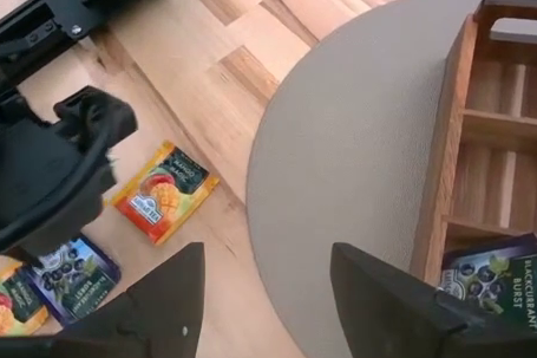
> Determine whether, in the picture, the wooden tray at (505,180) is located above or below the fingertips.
The wooden tray at (505,180) appears above the fingertips in the picture.
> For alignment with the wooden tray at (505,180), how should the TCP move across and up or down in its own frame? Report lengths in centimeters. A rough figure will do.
Move 18 centimeters right and 3 centimeters down.
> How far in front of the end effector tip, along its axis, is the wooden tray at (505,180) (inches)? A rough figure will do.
Looks like 6 inches.
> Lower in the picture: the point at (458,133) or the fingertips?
In the picture, the fingertips appear lower than the point at (458,133).
